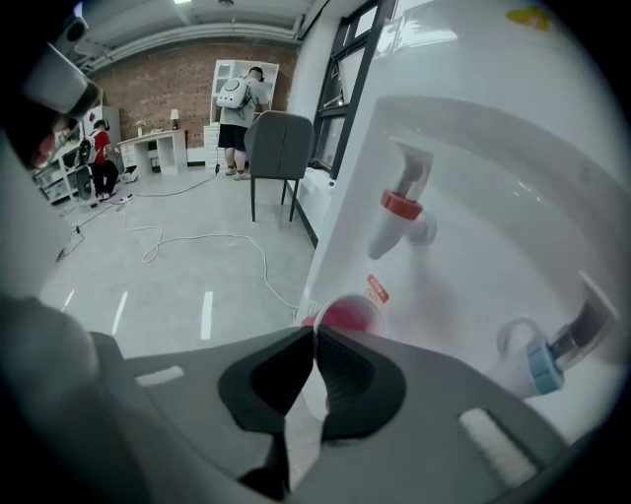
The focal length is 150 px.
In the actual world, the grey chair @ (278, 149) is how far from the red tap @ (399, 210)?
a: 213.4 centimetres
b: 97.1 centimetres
b

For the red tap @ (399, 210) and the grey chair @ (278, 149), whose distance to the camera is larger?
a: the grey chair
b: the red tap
a

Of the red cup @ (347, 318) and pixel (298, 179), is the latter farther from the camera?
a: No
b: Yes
b

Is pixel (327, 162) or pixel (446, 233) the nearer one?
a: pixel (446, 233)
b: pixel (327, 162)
a

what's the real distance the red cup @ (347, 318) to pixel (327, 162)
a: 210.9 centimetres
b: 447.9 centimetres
a

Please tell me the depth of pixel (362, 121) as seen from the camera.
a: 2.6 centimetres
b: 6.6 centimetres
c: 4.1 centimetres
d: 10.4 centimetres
d

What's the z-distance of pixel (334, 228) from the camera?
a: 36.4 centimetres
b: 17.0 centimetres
b

